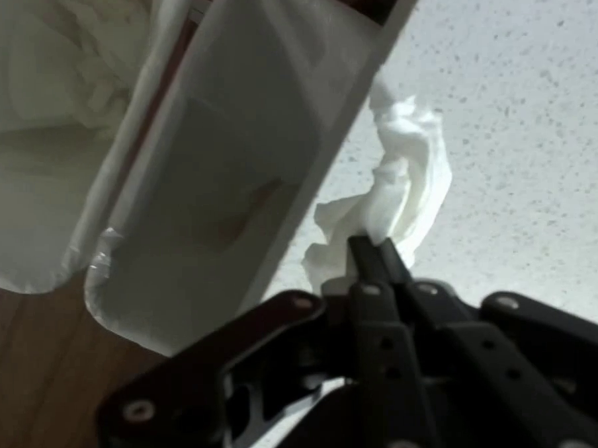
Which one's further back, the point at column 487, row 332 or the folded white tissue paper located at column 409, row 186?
It would be the folded white tissue paper located at column 409, row 186.
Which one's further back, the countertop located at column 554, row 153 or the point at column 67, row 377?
It would be the point at column 67, row 377.
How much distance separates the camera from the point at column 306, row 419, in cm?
8.9 cm, roughly.
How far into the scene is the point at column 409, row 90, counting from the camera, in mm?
Roughly 250 mm.
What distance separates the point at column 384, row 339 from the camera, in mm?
101 mm or so.
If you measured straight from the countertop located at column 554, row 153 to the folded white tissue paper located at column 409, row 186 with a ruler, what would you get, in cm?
Approximately 15.8 cm.
